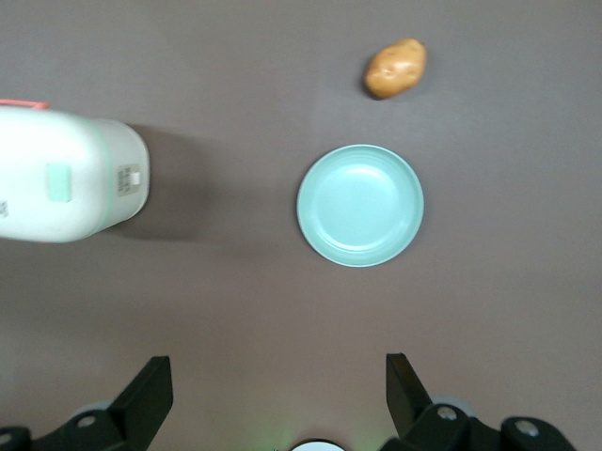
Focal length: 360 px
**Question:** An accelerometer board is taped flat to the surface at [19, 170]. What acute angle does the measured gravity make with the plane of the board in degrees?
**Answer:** 88

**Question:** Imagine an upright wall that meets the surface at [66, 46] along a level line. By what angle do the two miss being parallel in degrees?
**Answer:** 90

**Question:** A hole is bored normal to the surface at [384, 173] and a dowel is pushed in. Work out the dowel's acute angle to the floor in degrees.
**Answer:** 84

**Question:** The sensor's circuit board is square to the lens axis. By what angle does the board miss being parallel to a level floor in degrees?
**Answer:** 12

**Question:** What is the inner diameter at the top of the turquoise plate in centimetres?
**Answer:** 18.1

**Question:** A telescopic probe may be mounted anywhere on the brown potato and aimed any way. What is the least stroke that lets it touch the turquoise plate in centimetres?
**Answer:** 6.9

